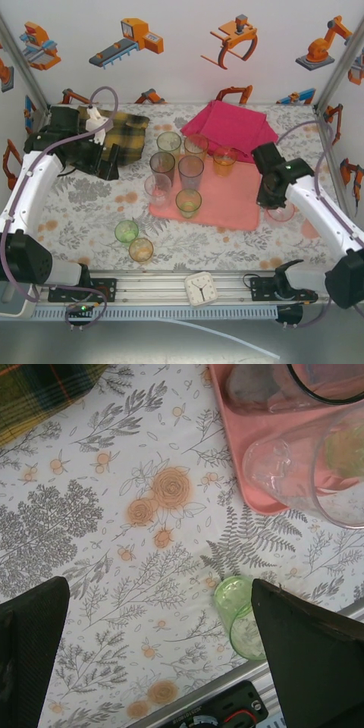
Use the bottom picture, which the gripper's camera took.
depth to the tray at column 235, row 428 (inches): 12.5
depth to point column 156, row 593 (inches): 13.9
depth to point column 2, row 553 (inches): 11.9
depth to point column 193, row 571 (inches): 14.0
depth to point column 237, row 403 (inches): 11.2
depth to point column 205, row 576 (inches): 14.2
